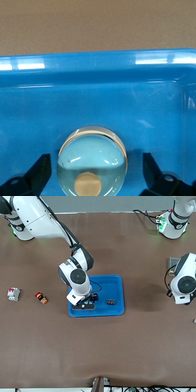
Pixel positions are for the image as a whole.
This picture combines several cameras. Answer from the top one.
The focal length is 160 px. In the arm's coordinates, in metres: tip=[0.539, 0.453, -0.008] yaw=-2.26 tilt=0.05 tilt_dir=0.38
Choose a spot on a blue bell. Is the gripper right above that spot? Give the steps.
Blue bell: pixel (92, 160)
Going straight down, the gripper lands at: (96, 156)
Error right in the picture ≈ 0.002 m
Error up in the picture ≈ 0.017 m (as if seen from straight overhead; perspective puts the point's pixel below the landing spot)
Picture right, in the arm's axes = (cos(yaw), sin(yaw)) = (cos(-2.26), sin(-2.26)) = (-0.636, -0.772)
Picture up, in the arm's axes = (-sin(yaw), cos(yaw)) = (0.772, -0.636)
Move = error right × picture right + error up × picture up = 0.002 × (-0.636, -0.772) + 0.017 × (0.772, -0.636) = (0.012, -0.012) m
Goal = tip + move = (0.539, 0.453) + (0.012, -0.012) = (0.551, 0.441) m
Distance to move = √(0.012² + (-0.012)²) = 0.017 m
Lined up (within 0.02 m)? 0.017 < 0.02, so yes
